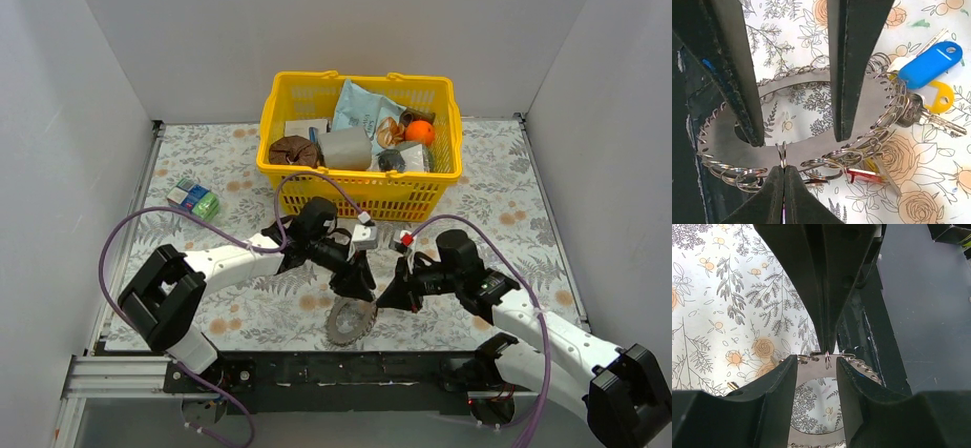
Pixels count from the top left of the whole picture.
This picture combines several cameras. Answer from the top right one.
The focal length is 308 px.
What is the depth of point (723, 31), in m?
0.093
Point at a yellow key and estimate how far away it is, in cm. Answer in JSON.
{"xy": [937, 96], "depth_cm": 22.0}
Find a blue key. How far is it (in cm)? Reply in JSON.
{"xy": [927, 66], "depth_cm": 21.5}
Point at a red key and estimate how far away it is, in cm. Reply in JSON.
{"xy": [861, 176], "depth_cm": 23.0}
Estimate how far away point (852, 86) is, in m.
0.109
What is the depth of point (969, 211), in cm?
19.7
